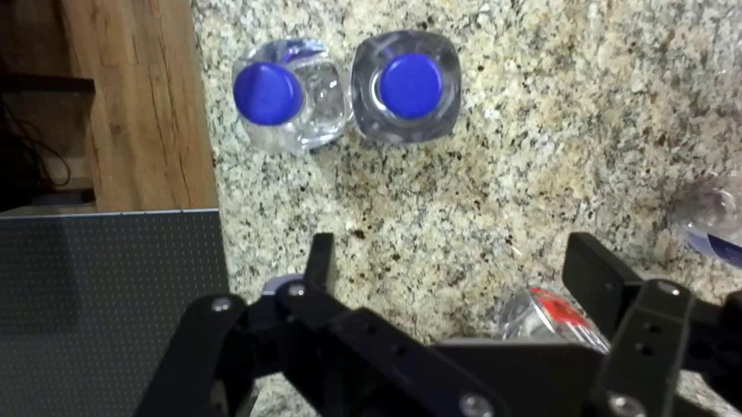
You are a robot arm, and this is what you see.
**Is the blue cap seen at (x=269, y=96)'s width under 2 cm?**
no

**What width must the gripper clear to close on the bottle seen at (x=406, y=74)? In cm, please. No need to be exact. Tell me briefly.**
It measures about 6 cm.

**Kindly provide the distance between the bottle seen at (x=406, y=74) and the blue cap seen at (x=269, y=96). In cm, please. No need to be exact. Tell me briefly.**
Somewhere around 6 cm.

